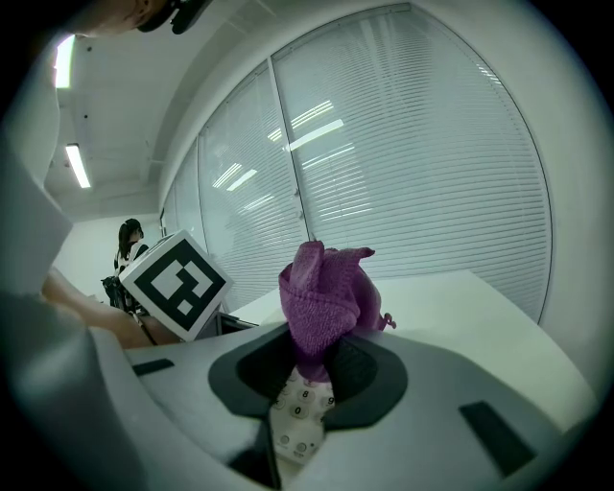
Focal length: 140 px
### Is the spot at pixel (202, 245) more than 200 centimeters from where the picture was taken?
no

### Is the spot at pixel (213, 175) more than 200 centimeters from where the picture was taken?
no

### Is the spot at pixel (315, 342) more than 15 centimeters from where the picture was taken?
no

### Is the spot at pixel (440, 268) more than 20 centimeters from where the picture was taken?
yes

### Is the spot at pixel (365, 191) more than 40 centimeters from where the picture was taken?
yes

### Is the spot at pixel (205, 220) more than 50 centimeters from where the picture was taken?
yes

